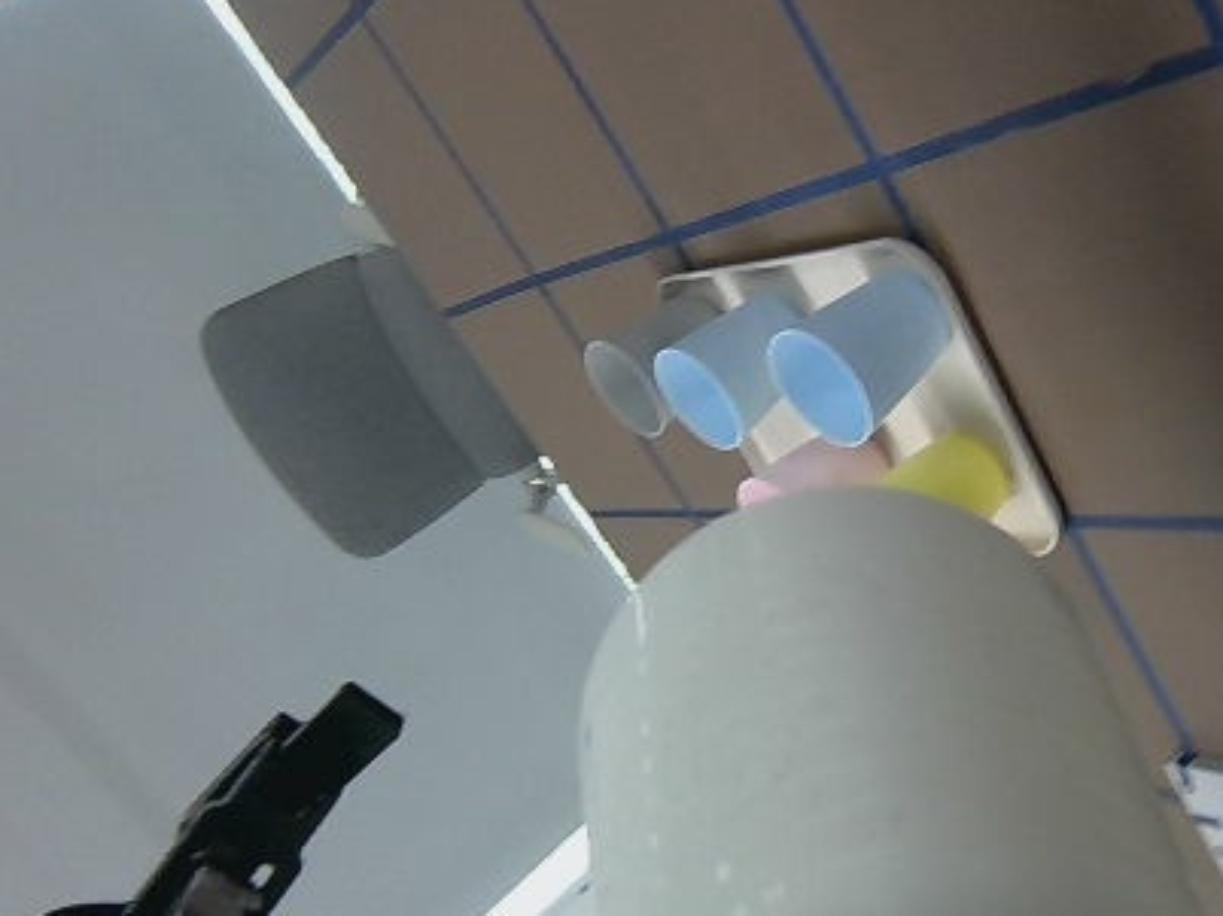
Hey, how wide's the cup at x=868, y=345, in centimeters? A rough figure will do. Digits only.
Answer:
6
From the image, estimate how long the cup at x=868, y=345 really is. Give it in centimeters. A rough figure will do. Digits only.
Answer:
10
